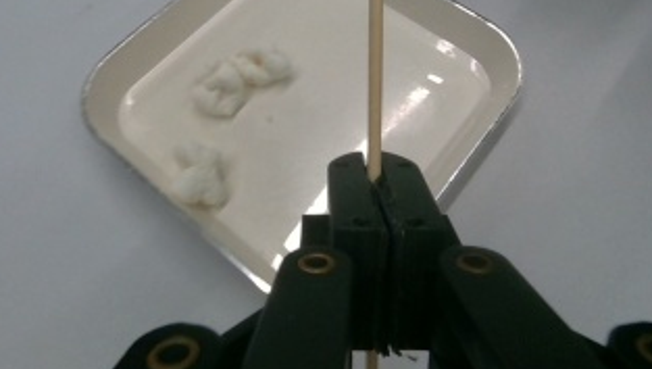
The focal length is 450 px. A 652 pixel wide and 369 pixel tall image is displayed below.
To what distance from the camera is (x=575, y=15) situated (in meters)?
0.226

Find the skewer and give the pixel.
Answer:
(375,40)

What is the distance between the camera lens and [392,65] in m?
0.212

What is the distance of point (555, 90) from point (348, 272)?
18.3 centimetres

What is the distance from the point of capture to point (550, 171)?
0.639ft

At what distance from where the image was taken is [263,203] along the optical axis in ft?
0.617

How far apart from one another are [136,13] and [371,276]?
209mm

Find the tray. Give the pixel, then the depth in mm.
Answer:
(475, 138), 192 mm

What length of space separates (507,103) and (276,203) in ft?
0.342

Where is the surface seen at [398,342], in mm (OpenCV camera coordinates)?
(13, 27, 79)

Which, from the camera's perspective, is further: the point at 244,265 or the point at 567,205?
the point at 567,205

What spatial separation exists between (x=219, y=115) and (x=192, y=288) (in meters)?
0.076

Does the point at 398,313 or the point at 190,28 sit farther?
the point at 190,28

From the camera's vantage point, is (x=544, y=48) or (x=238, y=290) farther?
(x=544, y=48)

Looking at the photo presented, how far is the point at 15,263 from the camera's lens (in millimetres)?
181

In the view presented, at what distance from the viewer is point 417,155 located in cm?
19.6

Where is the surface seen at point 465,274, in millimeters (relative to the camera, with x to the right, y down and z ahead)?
(21, 13, 68)

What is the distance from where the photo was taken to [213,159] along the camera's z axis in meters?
0.179

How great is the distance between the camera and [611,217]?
0.187 meters
